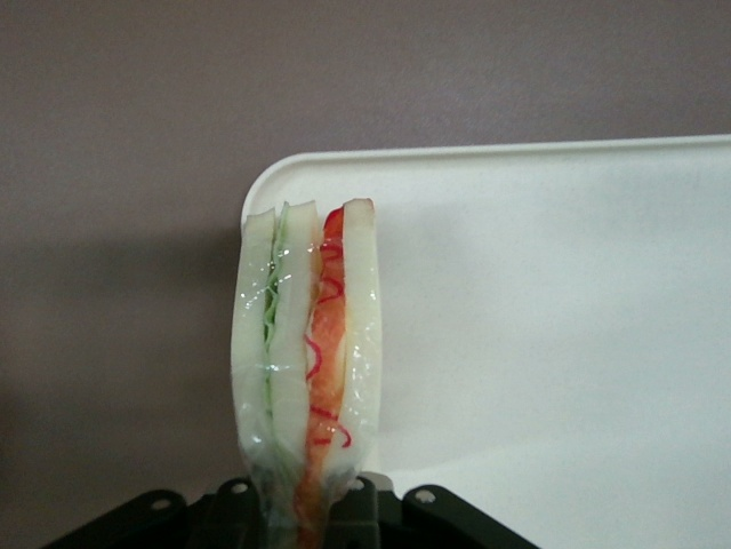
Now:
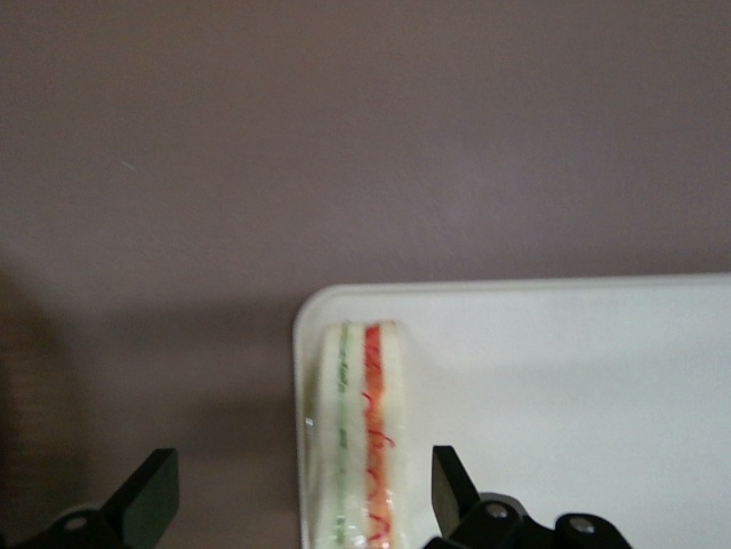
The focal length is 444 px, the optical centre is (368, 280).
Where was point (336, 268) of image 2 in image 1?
[299, 130]
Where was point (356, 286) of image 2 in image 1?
[329, 156]
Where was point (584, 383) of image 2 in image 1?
[643, 285]
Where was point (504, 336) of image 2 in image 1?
[537, 223]
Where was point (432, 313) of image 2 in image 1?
[437, 193]
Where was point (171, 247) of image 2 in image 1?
[59, 106]
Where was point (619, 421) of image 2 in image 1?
[687, 334]
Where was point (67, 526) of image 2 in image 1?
on the gripper
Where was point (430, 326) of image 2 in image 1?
[434, 211]
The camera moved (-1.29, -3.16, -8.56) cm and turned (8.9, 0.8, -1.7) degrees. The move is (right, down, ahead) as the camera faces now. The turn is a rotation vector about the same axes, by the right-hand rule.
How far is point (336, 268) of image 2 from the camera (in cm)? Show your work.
Same point in image 1: (299, 130)
Lens distortion: small
Without the rotation = (299, 130) rotated by (-8.9, -0.8, 1.7) degrees = (299, 201)
Disparity in y = 201 − 268 = -67 px
Pixels from centre = 201 − 280 = -79 px
Depth = (focal length × move down − pixels from centre × move ahead) ÷ disparity = (444 × (-3.16) − (-79) × (-8.56)) ÷ (-67) = (-1403.04 − 676.24) ÷ (-67) = -2079.28 ÷ (-67) = 31.0 cm
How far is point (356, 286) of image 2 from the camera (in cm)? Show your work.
Same point in image 1: (329, 156)
Lens distortion: small
Without the rotation = (329, 156) rotated by (-8.9, -0.8, 1.7) degrees = (327, 227)
Disparity in y = 227 − 286 = -59 px
Pixels from centre = 227 − 280 = -53 px
Depth = (focal length × move down − pixels from centre × move ahead) ÷ disparity = (444 × (-3.16) − (-53) × (-8.56)) ÷ (-59) = (-1403.04 − 453.68) ÷ (-59) = -1856.72 ÷ (-59) = 31.5 cm
